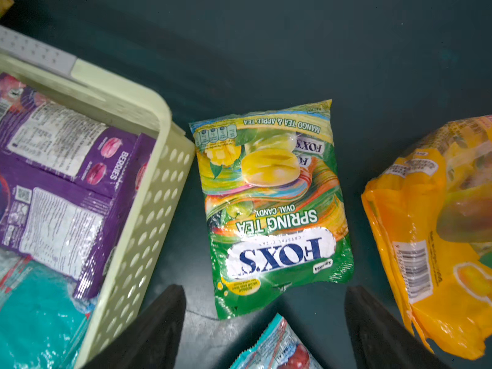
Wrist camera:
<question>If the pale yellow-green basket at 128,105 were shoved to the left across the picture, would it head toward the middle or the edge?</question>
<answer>The edge.</answer>
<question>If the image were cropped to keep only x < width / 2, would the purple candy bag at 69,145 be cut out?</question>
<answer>No.</answer>
